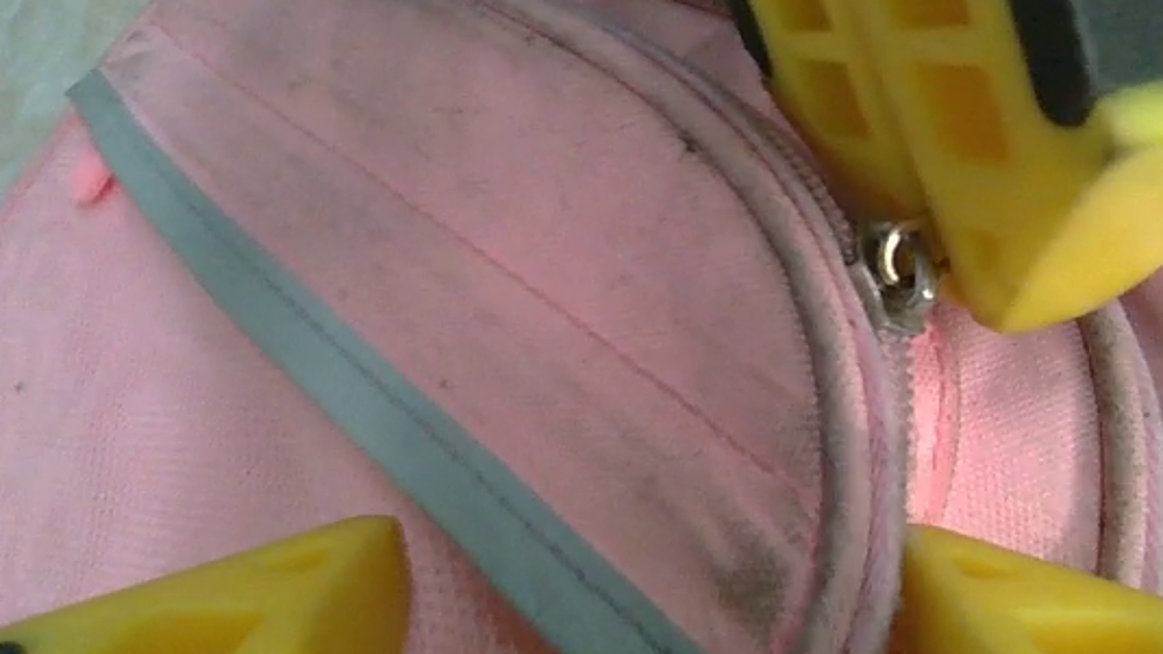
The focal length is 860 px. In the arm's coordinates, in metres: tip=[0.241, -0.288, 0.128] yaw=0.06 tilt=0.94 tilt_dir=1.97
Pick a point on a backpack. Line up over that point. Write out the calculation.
Backpack: at (431, 220)
Spot straight below the gripper: (638, 566)
Offset right in the image ≈ -0.032 m
Offset up in the image ≈ 0.048 m
Image right, in the arm's axes = (cos(yaw), sin(yaw)) = (cos(0.06), sin(0.06)) = (0.998, 0.060)
Image up, in the arm's axes = (-sin(yaw), cos(yaw)) = (-0.060, 0.998)
Move = offset right × image right + offset up × image up = -0.032 × (0.998, 0.060) + 0.048 × (-0.060, 0.998) = (-0.035, 0.046) m
Target = tip + move = (0.241, -0.288) + (-0.035, 0.046) = (0.206, -0.242) m
Distance to move = √((-0.035)² + 0.046²) = 0.058 m
Lined up already (within 0.02 m)? 0.058 ≥ 0.02, so no
